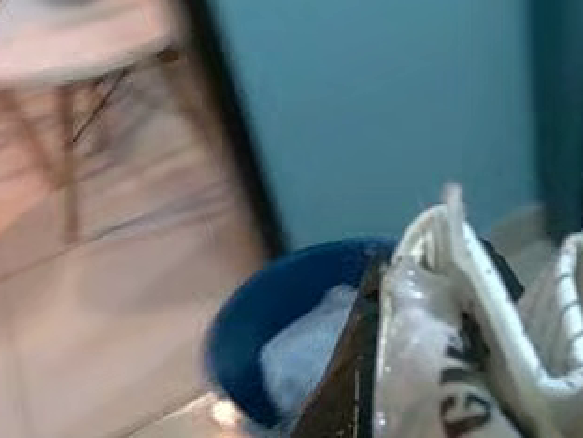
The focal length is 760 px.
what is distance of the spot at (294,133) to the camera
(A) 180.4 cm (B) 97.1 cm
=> B
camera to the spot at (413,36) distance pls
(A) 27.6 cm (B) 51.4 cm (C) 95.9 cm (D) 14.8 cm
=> C
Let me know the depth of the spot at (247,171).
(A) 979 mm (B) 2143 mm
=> A
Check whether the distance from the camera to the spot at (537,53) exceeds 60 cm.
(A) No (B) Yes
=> B
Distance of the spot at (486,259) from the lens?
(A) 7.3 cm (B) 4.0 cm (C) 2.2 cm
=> A
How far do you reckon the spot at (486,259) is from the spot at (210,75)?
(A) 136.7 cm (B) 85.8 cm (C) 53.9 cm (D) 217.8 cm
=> B
